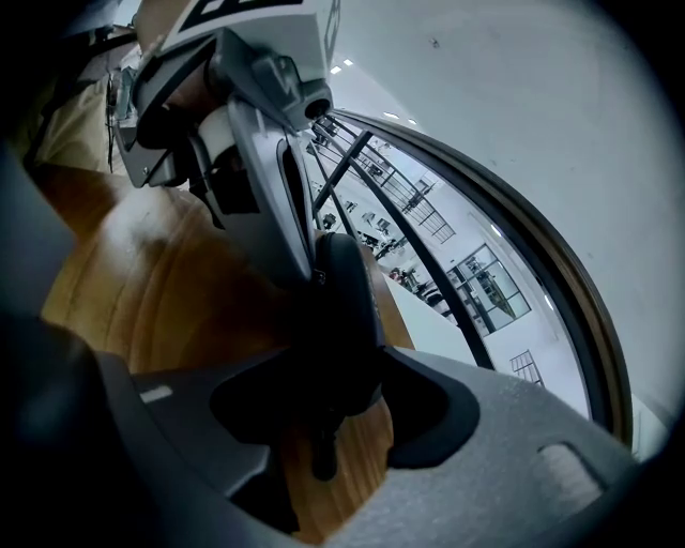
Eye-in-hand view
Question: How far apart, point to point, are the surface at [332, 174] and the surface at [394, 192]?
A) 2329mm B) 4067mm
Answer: B)

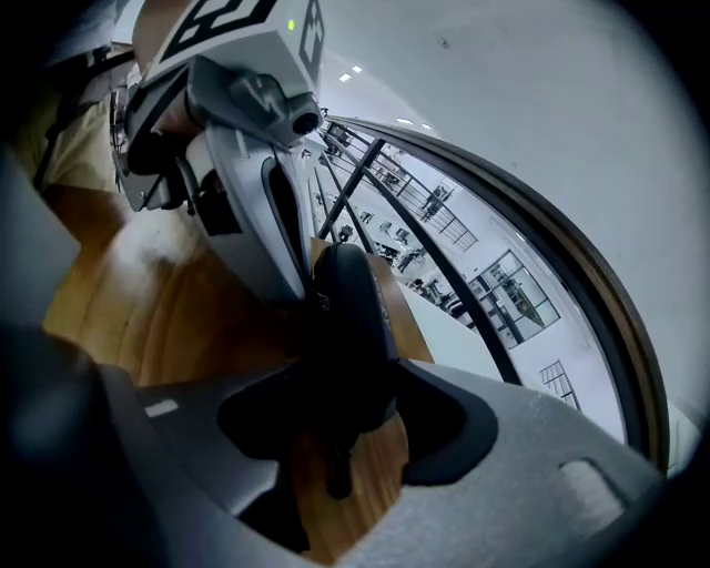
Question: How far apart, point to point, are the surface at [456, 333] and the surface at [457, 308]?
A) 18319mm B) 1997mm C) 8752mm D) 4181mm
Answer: D)

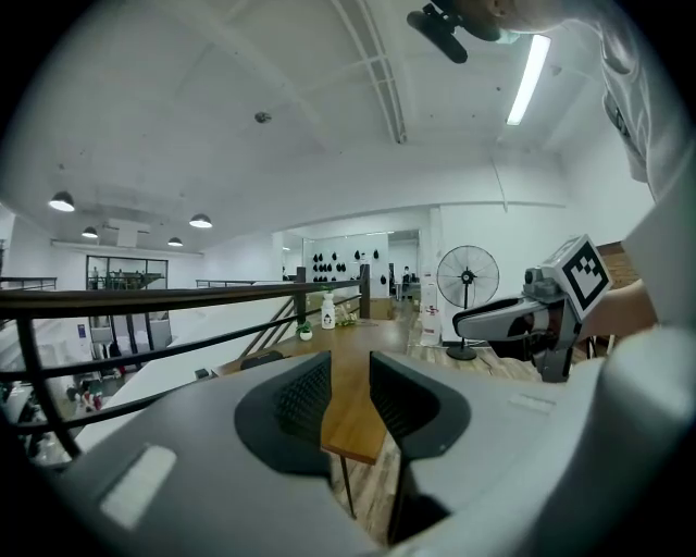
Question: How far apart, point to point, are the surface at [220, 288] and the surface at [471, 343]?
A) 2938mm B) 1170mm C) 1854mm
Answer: A)

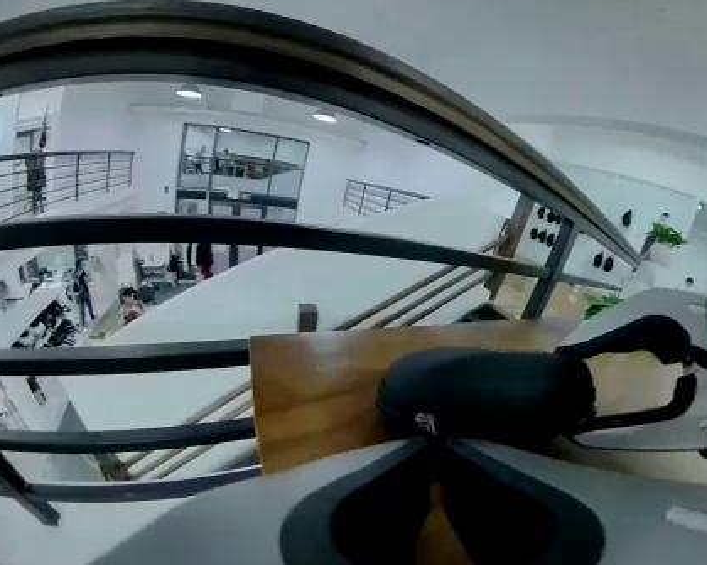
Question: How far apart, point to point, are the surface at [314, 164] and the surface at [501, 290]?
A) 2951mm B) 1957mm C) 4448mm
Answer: C)

